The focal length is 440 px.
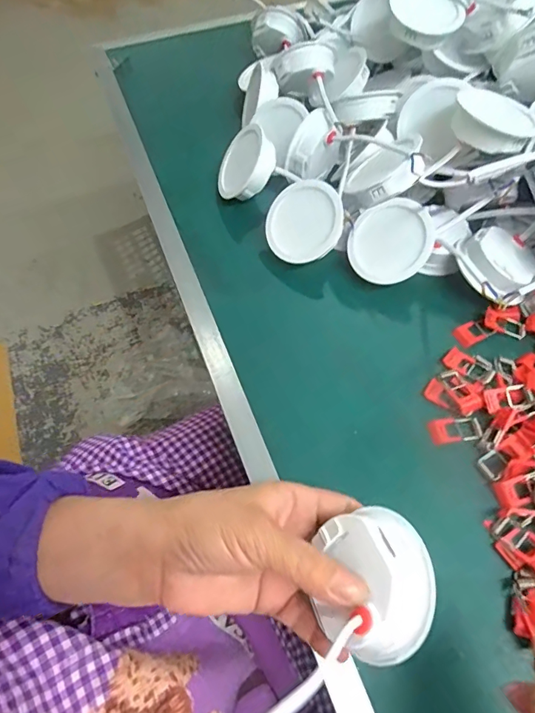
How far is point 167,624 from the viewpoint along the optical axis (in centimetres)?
32.5

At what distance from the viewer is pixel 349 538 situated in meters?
0.231

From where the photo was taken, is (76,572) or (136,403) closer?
(76,572)

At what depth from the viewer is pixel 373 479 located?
31.8 cm

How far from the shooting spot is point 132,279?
1451 millimetres

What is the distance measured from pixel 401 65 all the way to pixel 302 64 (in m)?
0.149

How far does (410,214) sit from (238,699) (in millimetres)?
383

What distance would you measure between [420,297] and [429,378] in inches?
3.26

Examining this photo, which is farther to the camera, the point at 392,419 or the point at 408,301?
the point at 408,301

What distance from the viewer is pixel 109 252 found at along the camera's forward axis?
1468 mm

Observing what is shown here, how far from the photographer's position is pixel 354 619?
20.2cm

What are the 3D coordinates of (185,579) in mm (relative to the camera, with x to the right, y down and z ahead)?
(-43, 117, 232)

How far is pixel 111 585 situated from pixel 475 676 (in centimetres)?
21.0

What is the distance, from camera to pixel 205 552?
22.0 centimetres

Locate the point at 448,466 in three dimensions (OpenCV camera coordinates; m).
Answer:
(0.129, 0.079, 0.316)

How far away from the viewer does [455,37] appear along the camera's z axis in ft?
1.399

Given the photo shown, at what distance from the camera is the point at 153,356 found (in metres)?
1.245

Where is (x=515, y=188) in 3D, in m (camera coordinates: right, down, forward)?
(0.221, -0.149, 0.392)

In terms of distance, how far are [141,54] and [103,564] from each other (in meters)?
0.632

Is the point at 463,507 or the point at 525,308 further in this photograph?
the point at 525,308

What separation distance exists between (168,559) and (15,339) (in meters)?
1.266

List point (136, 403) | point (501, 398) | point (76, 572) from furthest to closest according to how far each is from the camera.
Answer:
1. point (136, 403)
2. point (501, 398)
3. point (76, 572)

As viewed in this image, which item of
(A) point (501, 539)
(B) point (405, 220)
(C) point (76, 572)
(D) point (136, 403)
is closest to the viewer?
(C) point (76, 572)
